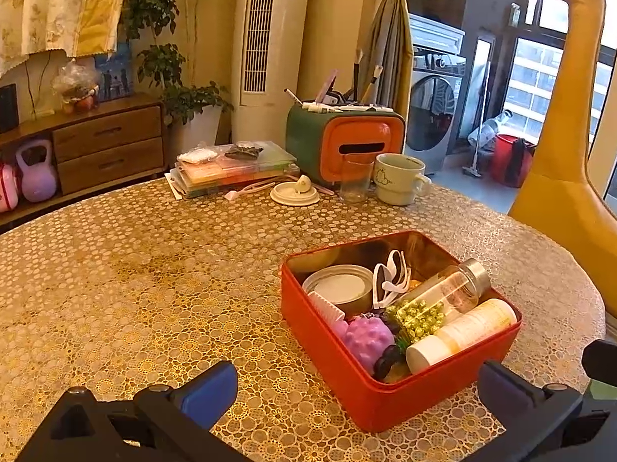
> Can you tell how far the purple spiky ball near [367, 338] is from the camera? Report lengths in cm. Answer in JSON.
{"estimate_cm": 30.5}
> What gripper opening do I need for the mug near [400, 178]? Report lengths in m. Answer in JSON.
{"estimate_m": 0.100}
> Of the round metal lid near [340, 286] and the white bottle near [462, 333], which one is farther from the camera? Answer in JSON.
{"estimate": "round metal lid"}
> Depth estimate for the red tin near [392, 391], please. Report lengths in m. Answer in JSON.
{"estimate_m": 0.262}
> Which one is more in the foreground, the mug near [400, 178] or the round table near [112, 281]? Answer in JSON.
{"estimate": "round table"}
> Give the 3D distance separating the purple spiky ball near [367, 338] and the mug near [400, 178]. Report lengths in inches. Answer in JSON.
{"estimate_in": 15.2}
